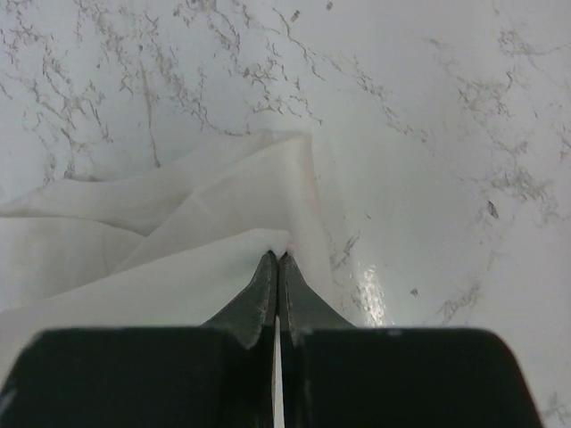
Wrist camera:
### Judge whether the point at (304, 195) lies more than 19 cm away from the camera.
Yes

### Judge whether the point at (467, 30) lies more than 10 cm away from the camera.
Yes

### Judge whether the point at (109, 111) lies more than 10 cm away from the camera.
Yes

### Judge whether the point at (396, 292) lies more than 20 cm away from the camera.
Yes

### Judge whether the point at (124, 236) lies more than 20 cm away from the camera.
Yes

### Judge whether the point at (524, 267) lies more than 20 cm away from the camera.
Yes

